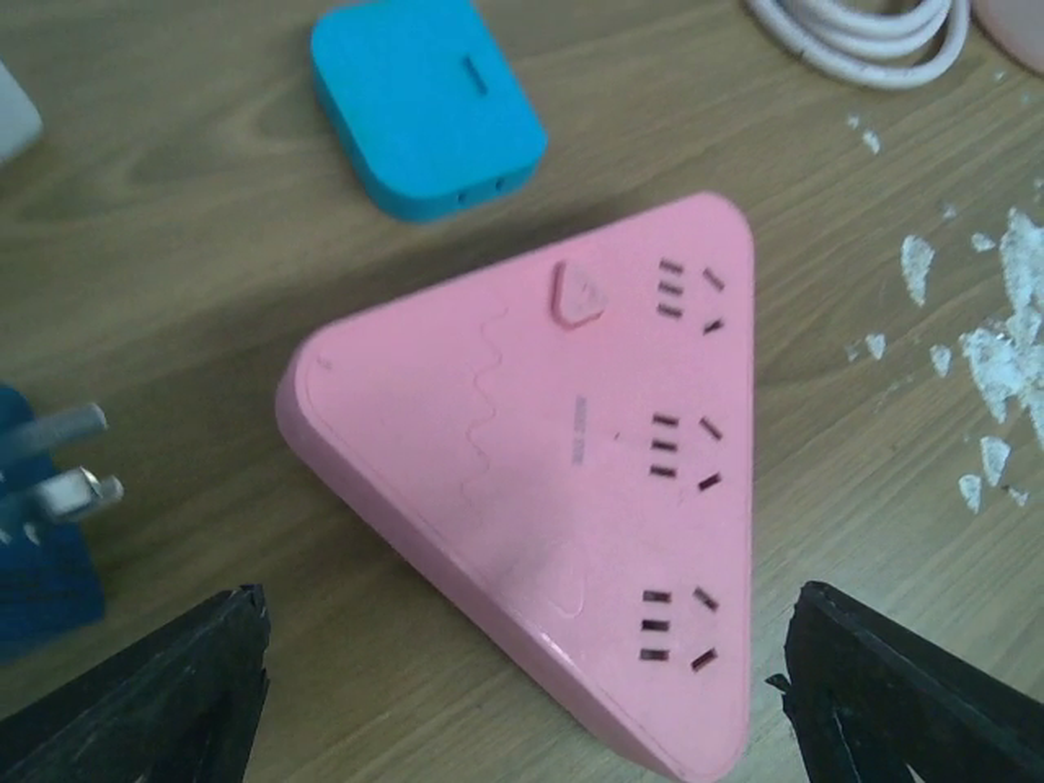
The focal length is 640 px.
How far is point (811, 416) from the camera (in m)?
0.209
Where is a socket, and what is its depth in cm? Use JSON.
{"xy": [539, 490], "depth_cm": 13.9}
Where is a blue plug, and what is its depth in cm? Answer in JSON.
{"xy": [41, 571], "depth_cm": 13.4}
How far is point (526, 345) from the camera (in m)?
0.146
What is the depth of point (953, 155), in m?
0.253
